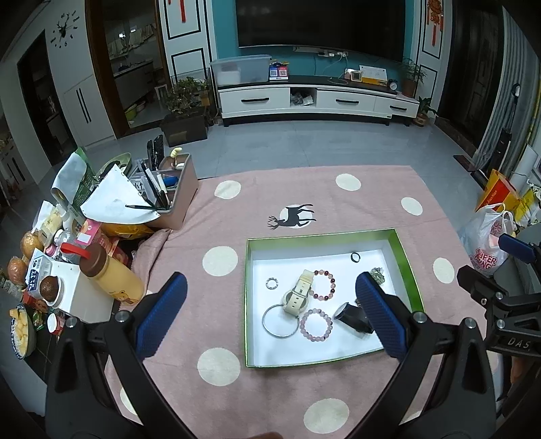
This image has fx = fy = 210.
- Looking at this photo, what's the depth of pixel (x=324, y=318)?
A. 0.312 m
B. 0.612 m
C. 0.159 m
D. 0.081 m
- A.
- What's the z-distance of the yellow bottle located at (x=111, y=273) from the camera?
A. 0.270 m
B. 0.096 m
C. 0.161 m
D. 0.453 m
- A.
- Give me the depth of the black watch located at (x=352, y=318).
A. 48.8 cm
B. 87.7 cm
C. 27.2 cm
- C.
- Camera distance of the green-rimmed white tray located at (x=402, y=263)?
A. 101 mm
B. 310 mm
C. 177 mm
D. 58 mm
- B.
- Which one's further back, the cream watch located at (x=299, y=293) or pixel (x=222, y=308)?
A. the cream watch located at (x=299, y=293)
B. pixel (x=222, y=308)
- B.
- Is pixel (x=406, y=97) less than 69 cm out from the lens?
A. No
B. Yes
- A.
